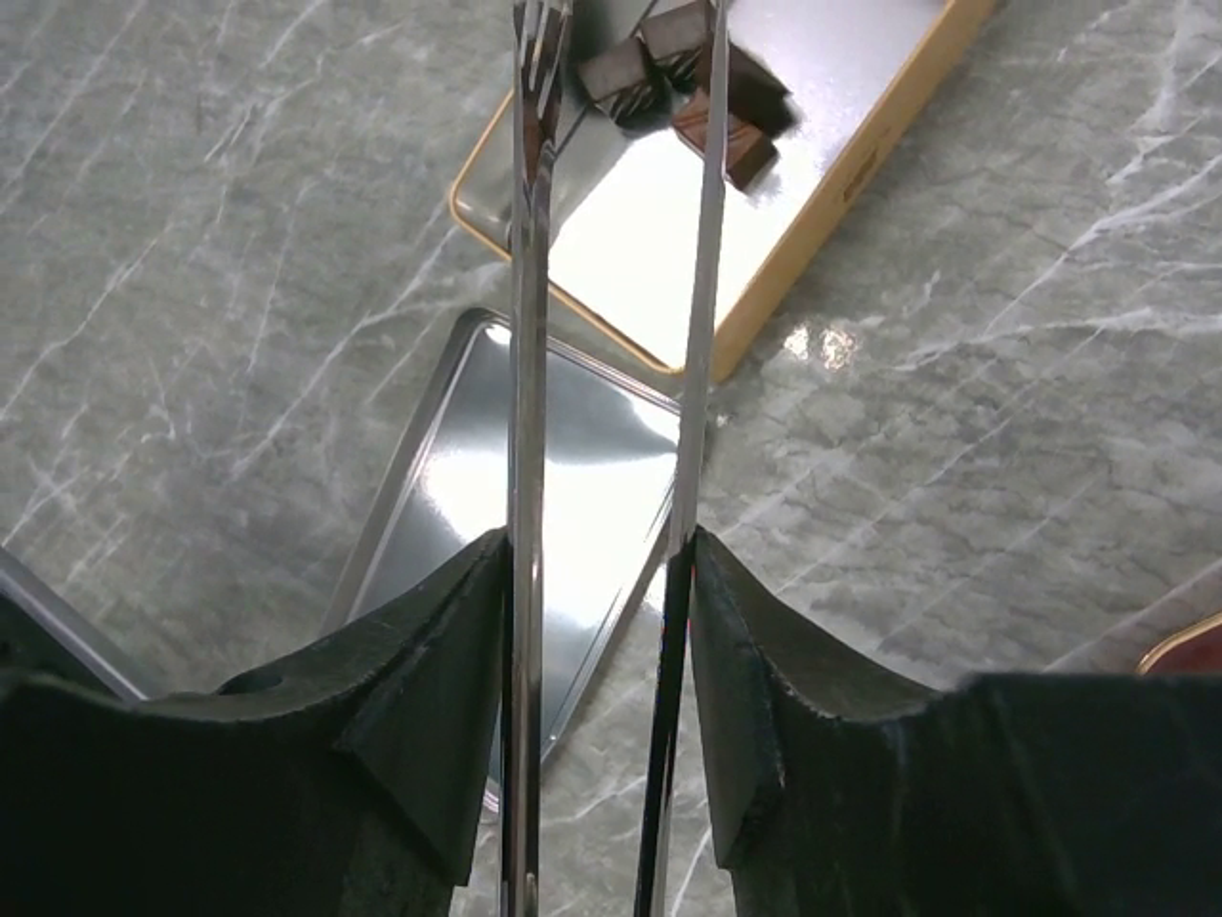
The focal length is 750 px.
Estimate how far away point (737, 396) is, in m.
0.289
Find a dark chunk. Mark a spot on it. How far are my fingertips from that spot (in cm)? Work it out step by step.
Where the fingertips would meet: pixel (598, 547), depth ≈ 14.9 cm
Dark chunk: pixel (621, 85), depth ≈ 27.9 cm
Ahead = object depth − fingertip depth = 27.9 − 14.9 = 13.0 cm
Right of the fingertips ≈ 0.4 cm
Down from the fingertips ≈ -15.6 cm
Straight-line distance = √(ahead² + right² + down²) = √(13.0² + 0.4² + (-15.6)²) = 20.3 cm
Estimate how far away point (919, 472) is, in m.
0.267
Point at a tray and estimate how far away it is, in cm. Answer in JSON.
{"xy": [613, 430], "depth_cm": 30.5}
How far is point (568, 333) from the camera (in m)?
0.312
